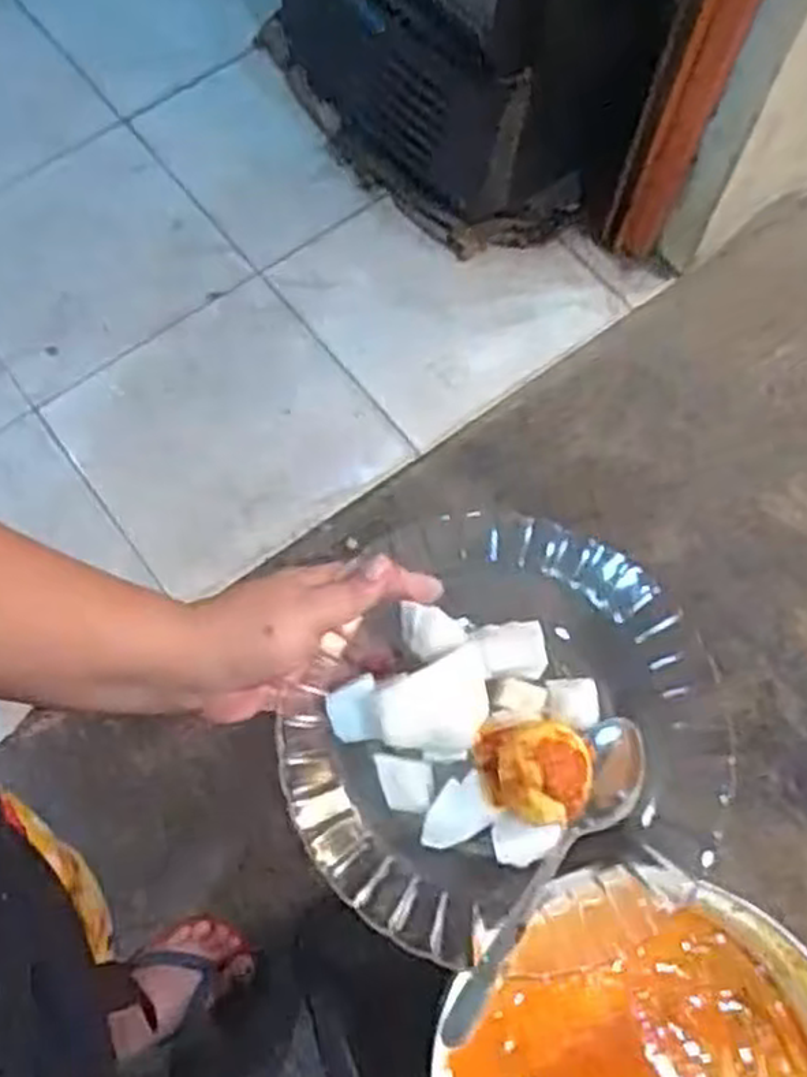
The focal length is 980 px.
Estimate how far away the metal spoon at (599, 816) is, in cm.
45.4
